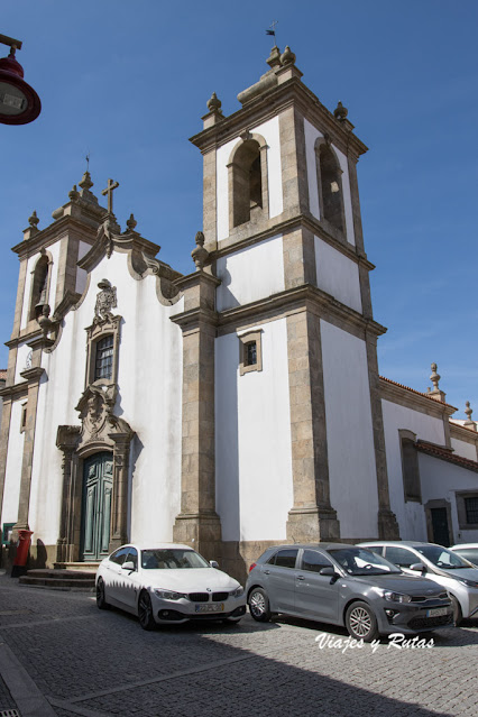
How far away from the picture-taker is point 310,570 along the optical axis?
9.31 m

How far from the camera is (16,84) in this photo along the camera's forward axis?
473 centimetres

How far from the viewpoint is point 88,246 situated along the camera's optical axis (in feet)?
84.5

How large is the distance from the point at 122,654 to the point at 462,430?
76.6 ft

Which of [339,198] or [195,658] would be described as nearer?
[195,658]

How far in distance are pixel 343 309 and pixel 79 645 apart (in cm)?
1080

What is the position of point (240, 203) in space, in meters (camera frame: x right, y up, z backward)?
(0.05, 4.69, -18.09)

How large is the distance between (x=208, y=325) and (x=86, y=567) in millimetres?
7845

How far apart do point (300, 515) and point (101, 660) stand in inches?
264

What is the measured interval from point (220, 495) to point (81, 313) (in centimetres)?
927

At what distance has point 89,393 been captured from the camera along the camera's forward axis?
62.7ft

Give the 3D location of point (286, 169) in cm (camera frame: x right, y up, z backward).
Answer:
(132, 522, -1655)

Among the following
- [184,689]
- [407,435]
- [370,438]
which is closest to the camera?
[184,689]

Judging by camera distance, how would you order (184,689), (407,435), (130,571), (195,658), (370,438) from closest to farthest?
(184,689), (195,658), (130,571), (370,438), (407,435)

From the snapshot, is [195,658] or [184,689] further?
[195,658]

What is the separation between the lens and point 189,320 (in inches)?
650

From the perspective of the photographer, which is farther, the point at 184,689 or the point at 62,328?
the point at 62,328

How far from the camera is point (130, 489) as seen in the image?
1692 centimetres

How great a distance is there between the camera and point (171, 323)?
57.1 ft

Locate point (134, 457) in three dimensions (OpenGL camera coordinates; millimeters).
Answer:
(-3014, -2837, -17156)

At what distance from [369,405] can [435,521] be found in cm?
533

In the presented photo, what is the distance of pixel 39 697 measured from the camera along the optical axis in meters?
5.56

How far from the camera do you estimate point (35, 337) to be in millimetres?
24719
